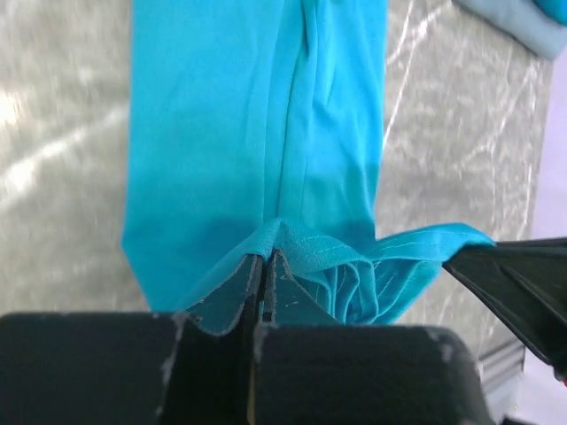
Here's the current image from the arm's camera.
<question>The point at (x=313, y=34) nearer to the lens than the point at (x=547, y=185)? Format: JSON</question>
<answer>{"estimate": true}</answer>
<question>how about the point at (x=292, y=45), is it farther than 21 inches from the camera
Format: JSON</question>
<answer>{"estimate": false}</answer>
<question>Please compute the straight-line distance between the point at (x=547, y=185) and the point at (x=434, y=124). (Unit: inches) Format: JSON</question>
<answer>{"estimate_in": 13.9}</answer>
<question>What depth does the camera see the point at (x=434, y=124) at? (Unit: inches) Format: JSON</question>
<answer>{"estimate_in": 15.5}</answer>
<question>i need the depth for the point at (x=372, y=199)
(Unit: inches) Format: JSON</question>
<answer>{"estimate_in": 12.9}</answer>
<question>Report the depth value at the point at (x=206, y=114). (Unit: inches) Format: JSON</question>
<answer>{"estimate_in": 9.1}</answer>
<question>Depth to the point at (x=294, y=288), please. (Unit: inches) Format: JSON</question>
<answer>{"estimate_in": 3.9}</answer>
